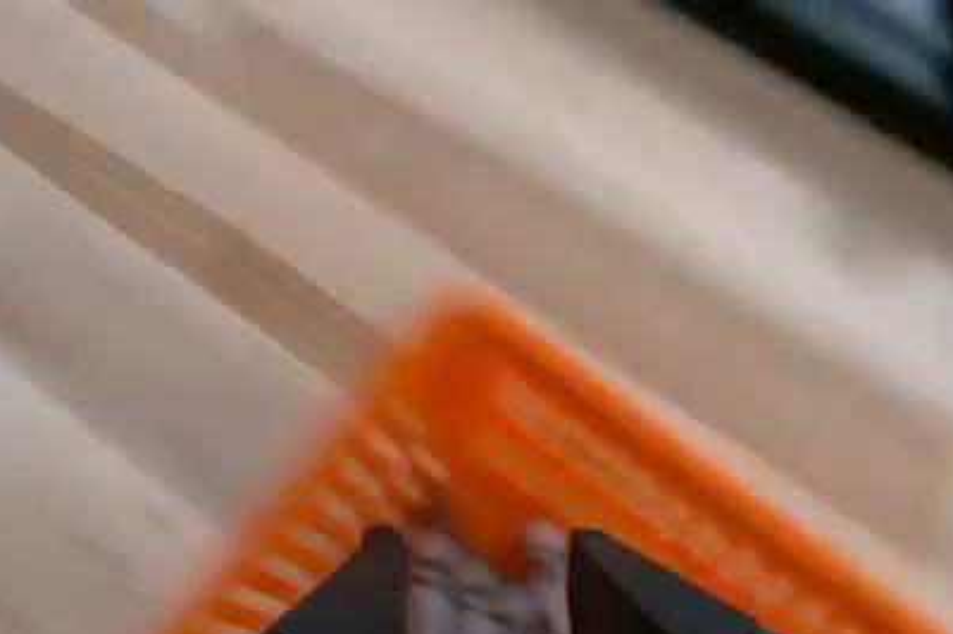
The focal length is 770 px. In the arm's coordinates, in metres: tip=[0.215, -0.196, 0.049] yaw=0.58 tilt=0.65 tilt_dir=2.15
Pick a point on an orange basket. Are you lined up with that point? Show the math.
Orange basket: pixel (484, 425)
Where the gripper would land if lowered straight down: (476, 592)
Error right in the image ≈ 0.001 m
Error up in the image ≈ 0.033 m
Image right, in the arm's axes = (cos(yaw), sin(yaw)) = (cos(0.58), sin(0.58)) = (0.836, 0.548)
Image up, in the arm's axes = (-sin(yaw), cos(yaw)) = (-0.548, 0.836)
Move = error right × image right + error up × image up = 0.001 × (0.836, 0.548) + 0.033 × (-0.548, 0.836) = (-0.017, 0.028) m
New position = tip + move = (0.215, -0.196) + (-0.017, 0.028) = (0.198, -0.168) m
Length of the move = √((-0.017)² + 0.028²) = 0.033 m
Lined up (within 0.02 m)? 0.033 ≥ 0.02, so no
